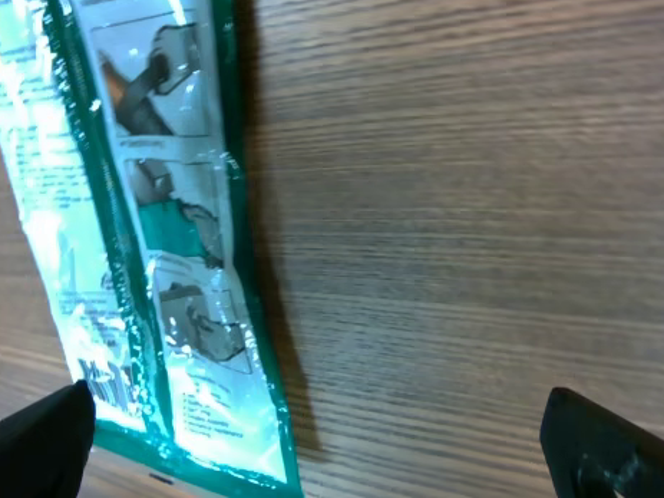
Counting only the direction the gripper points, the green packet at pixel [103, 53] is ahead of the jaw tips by 10.4 cm.
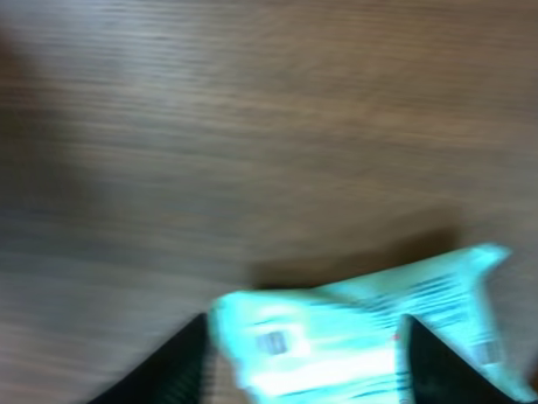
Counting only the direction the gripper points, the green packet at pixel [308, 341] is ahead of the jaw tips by 5.0 cm.
